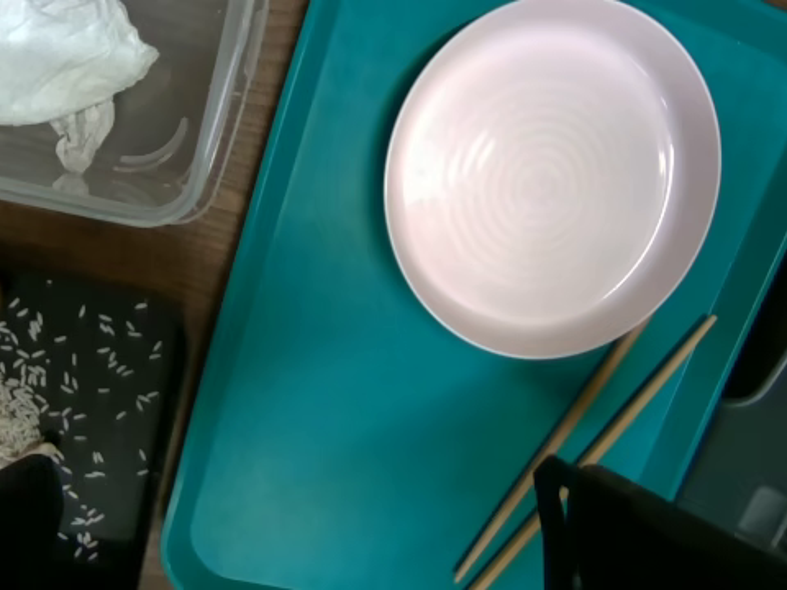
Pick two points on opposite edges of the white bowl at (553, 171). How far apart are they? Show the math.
Real size ~ 18.5 cm
Opposite edges: (386, 179), (718, 179)
Size in pixels = 718 - 386 = 332 px
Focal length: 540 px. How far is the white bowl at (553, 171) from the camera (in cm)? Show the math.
Distance = focal length * real size / size in pixels = 540 * 18.5 / 332 = 30.1 cm
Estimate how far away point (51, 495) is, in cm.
9.4
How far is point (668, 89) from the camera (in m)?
0.284
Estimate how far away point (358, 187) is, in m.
0.284
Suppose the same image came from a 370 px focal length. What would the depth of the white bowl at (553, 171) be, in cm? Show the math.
Distance = focal length * real size / size in pixels = 370 * 18.5 / 332 = 20.6 cm
